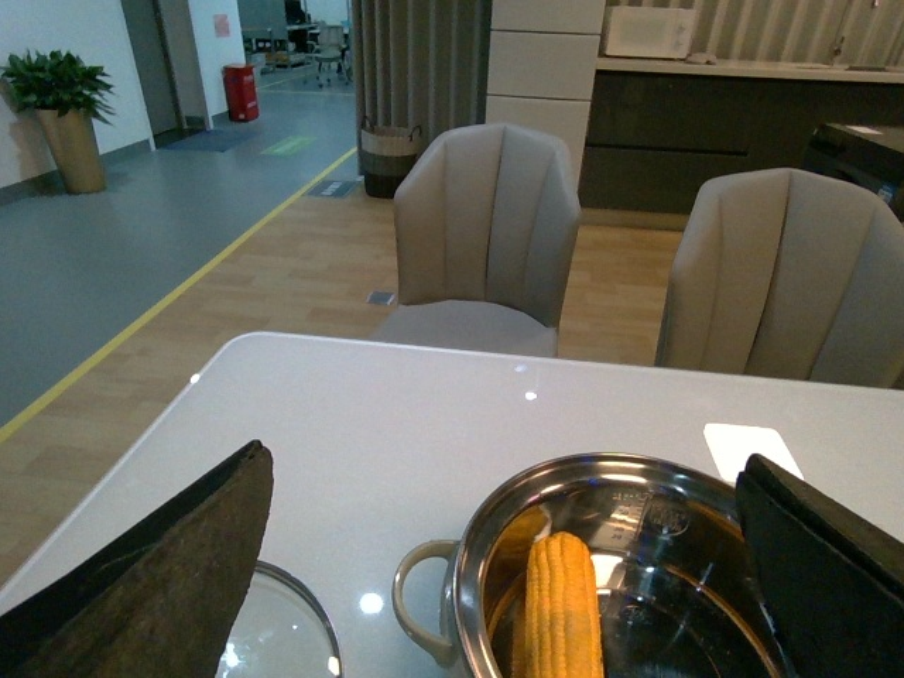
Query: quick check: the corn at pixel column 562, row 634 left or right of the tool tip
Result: right
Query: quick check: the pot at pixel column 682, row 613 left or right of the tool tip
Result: right
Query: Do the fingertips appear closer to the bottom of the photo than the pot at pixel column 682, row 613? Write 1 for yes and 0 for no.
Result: 0
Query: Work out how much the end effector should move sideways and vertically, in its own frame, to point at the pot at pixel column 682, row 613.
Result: right by 15.9 cm, down by 29.9 cm
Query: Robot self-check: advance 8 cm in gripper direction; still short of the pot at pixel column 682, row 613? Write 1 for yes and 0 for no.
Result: 1
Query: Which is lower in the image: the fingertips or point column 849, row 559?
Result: point column 849, row 559
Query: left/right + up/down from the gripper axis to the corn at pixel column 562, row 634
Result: right by 5.7 cm, down by 24.1 cm
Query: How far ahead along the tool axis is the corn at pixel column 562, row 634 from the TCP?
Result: 12.3 cm
